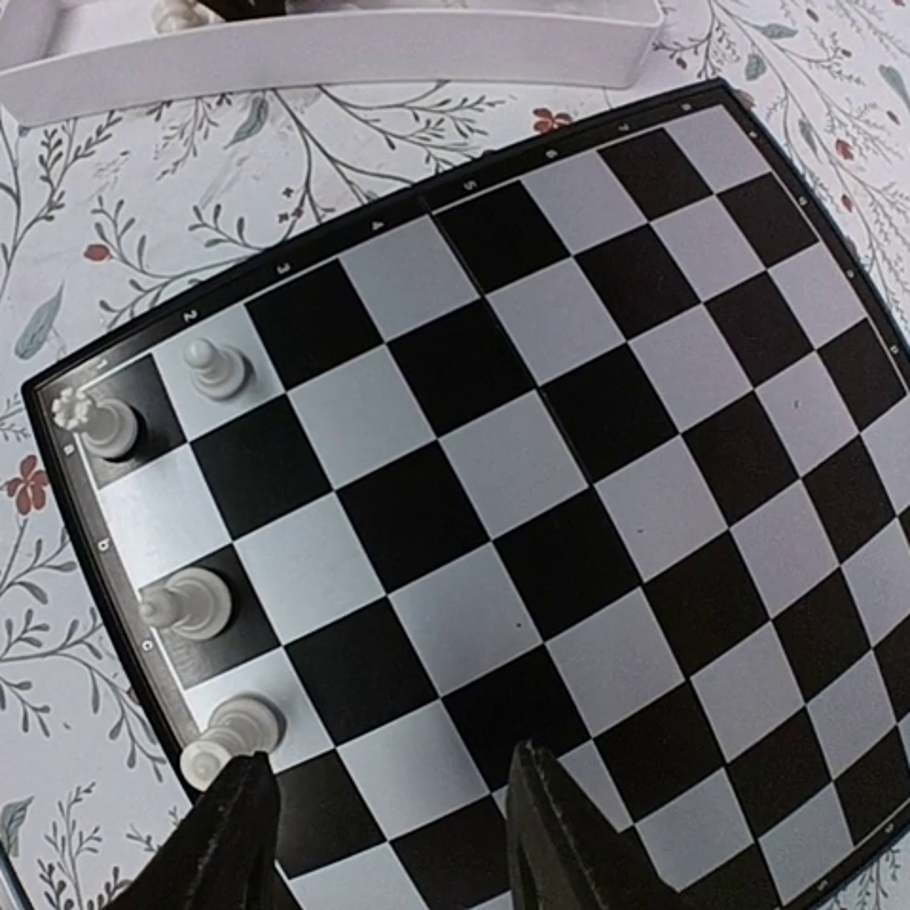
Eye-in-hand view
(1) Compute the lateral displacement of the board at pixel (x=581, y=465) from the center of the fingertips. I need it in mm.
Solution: 55 mm to the right
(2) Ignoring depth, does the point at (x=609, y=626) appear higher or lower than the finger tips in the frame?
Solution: higher
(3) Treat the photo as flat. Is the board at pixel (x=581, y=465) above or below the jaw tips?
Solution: above
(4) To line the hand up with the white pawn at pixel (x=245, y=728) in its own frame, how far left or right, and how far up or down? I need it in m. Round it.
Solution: 0.04 m to the left and 0.04 m down
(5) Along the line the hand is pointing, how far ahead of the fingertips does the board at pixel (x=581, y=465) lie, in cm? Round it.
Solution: 9 cm
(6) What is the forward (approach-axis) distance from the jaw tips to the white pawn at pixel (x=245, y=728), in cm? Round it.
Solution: 5 cm
